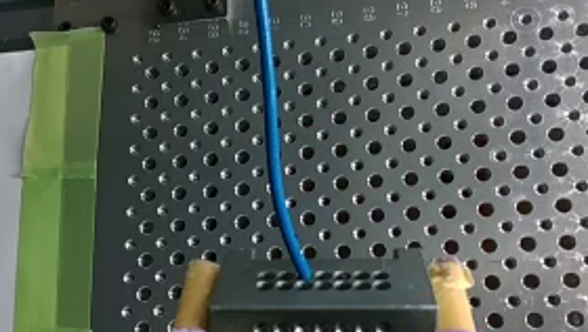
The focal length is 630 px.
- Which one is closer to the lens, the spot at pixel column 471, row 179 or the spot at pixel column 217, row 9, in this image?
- the spot at pixel column 471, row 179
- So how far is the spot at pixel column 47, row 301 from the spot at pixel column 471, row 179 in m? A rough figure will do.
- 0.26 m
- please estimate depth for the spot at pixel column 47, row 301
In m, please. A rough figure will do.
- 0.39 m
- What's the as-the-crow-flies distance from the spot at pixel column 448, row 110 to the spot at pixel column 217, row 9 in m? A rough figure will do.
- 0.16 m
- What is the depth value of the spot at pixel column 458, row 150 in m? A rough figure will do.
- 0.36 m
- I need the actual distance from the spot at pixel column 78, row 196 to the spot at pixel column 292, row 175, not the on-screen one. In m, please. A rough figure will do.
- 0.14 m
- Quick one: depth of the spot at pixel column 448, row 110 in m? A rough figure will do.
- 0.37 m
